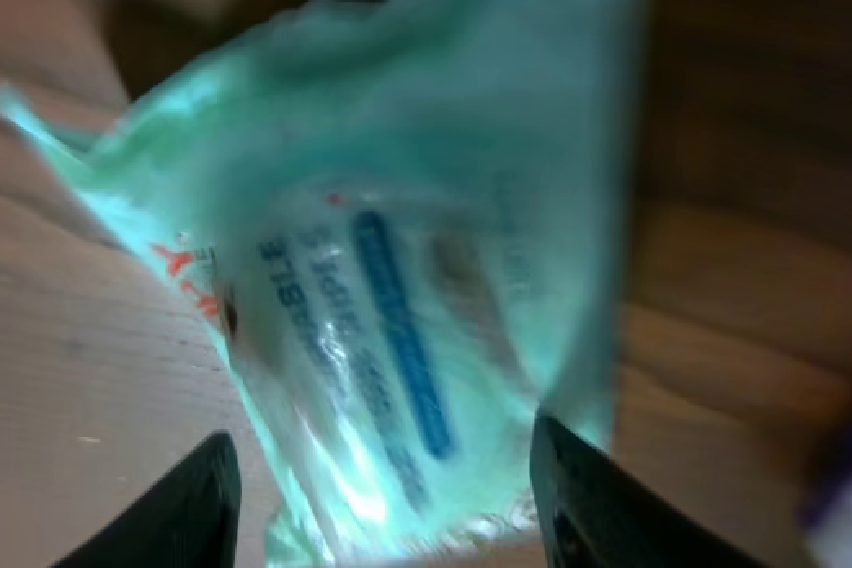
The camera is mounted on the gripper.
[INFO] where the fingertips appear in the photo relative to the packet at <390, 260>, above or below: below
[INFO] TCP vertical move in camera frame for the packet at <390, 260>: up
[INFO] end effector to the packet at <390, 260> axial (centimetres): 1.1
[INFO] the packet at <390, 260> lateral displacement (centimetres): 0.4 to the right
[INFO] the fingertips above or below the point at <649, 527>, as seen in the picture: above
